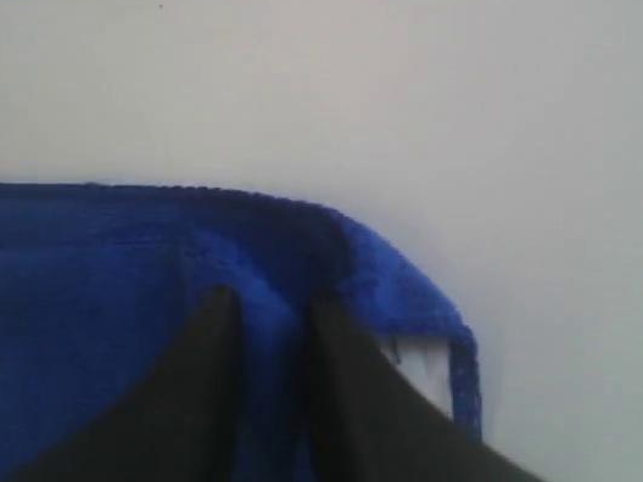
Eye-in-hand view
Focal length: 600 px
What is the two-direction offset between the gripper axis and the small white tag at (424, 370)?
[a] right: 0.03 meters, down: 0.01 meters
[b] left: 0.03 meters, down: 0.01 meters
a
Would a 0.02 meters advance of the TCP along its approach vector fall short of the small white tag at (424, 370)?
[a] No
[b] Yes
a
